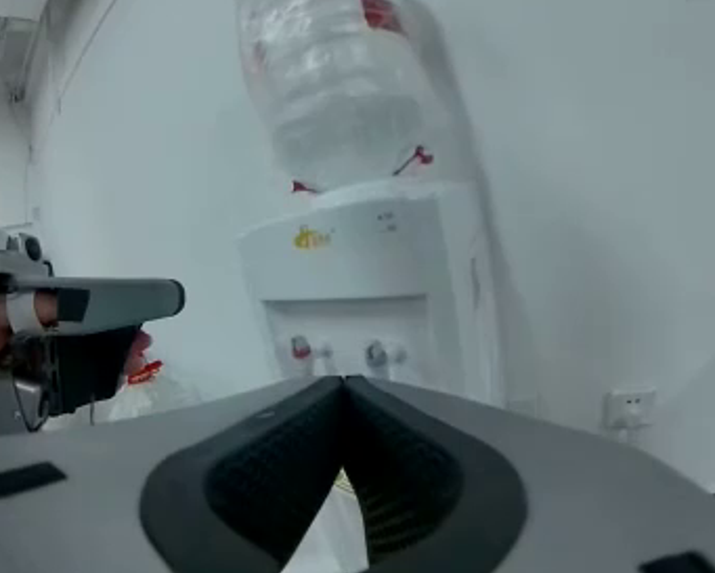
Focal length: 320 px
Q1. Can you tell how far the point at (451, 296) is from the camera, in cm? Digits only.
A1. 31.2

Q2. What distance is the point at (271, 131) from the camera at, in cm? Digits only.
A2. 41.8

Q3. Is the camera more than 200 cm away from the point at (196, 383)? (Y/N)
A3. N

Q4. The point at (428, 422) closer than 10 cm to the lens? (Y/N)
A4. Y

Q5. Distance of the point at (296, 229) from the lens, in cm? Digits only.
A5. 37.3

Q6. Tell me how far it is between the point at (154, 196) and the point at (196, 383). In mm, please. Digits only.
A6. 787

